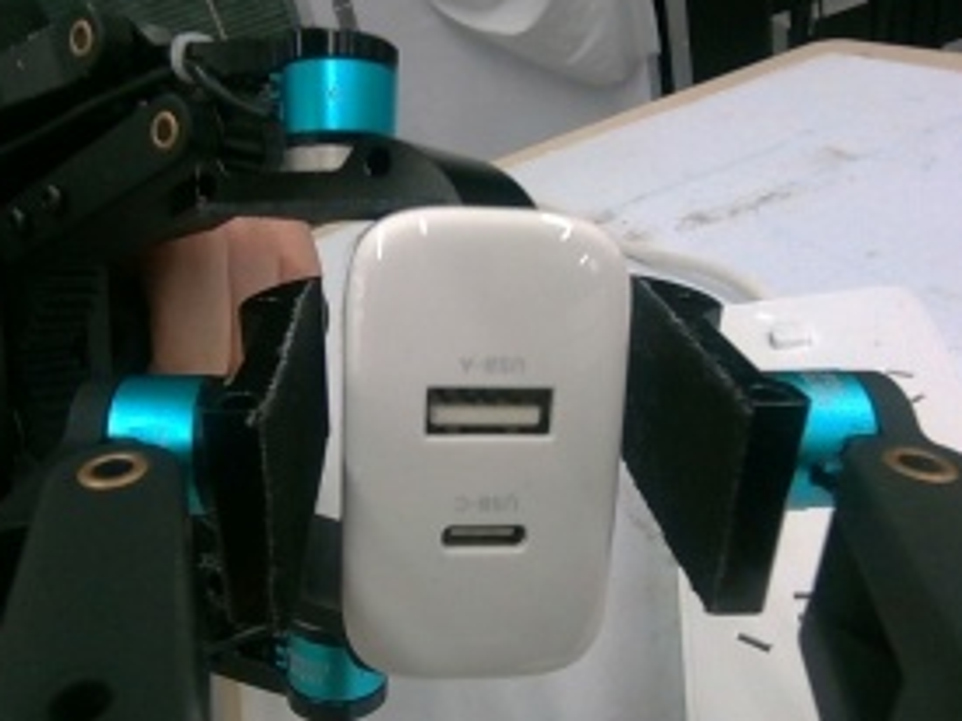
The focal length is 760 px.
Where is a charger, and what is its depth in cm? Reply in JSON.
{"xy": [487, 288], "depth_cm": 8.7}
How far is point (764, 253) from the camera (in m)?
0.371
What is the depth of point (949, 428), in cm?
21.0
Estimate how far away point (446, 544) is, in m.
0.092
